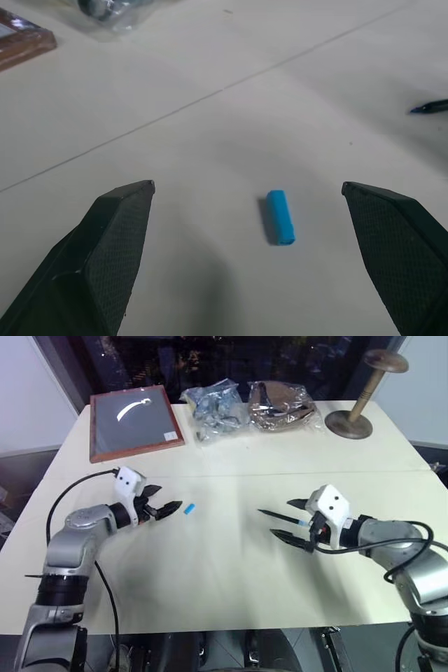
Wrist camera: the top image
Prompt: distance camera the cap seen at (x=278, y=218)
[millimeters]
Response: Roughly 155 mm from the viewpoint.

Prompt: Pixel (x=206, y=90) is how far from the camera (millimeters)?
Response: The depth is 247 mm.

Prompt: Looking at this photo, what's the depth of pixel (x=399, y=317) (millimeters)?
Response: The camera is 70 mm from pixel (x=399, y=317).

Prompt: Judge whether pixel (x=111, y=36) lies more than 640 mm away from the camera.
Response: No

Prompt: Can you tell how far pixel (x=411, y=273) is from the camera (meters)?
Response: Looks like 0.066 m.

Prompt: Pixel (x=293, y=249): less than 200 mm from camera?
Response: Yes

